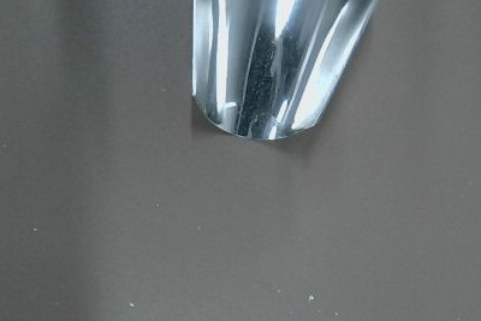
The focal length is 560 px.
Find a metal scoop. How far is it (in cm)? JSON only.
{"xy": [284, 11], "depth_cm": 28.7}
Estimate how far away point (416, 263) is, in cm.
32.3
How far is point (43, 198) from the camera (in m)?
0.31
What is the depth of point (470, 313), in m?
0.33
